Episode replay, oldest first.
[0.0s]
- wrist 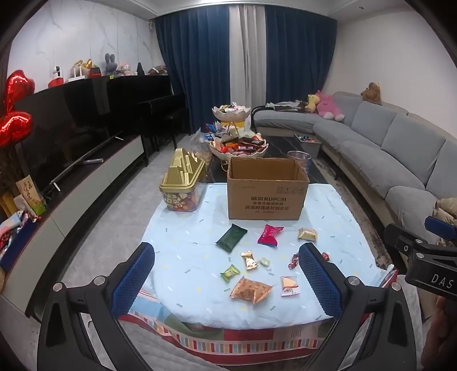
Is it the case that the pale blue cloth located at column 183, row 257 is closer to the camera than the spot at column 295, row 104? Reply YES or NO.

YES

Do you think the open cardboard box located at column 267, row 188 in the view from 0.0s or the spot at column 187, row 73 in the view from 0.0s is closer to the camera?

The closer one is the open cardboard box located at column 267, row 188 in the view from 0.0s.

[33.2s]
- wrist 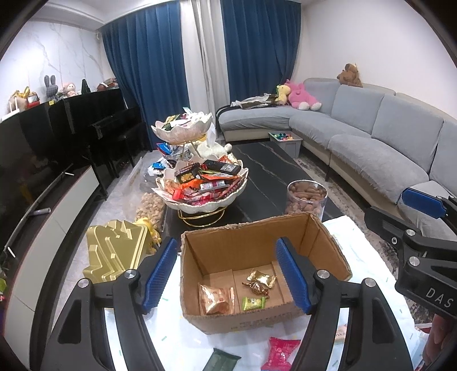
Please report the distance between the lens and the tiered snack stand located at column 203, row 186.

The tiered snack stand located at column 203, row 186 sits about 46 cm away.

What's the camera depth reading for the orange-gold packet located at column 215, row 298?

Looks like 27 cm.

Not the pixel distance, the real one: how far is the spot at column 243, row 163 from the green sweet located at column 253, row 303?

Somewhere around 62 cm.

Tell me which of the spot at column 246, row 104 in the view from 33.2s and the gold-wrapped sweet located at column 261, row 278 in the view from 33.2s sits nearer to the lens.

The gold-wrapped sweet located at column 261, row 278 in the view from 33.2s is nearer the lens.

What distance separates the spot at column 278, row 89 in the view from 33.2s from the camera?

Maybe 208 cm.

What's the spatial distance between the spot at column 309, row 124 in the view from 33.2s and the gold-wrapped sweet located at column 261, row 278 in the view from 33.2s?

144 cm or so.

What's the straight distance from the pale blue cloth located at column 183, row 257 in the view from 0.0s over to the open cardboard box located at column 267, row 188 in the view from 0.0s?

That's roughly 29 cm.

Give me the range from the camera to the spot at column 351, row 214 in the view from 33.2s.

Its depth is about 95 cm.

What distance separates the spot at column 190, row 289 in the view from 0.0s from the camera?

About 36 cm.

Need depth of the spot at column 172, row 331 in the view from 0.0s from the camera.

Somewhere near 29 cm.

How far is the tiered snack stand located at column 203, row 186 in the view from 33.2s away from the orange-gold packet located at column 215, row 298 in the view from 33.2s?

That's roughly 28 cm.

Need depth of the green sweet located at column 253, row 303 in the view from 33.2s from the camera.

It's about 28 cm away.

